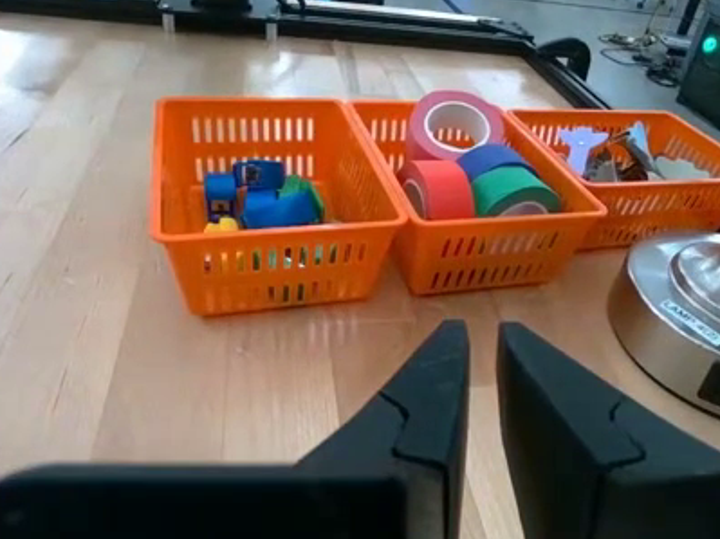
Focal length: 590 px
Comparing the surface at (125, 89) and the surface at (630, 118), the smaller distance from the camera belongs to the surface at (630, 118).
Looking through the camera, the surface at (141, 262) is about 32.6 cm away.
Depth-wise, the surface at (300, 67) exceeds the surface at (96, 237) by 25.4 cm.
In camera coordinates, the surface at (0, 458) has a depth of 23.0 cm.
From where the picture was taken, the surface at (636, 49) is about 377.9 cm away.
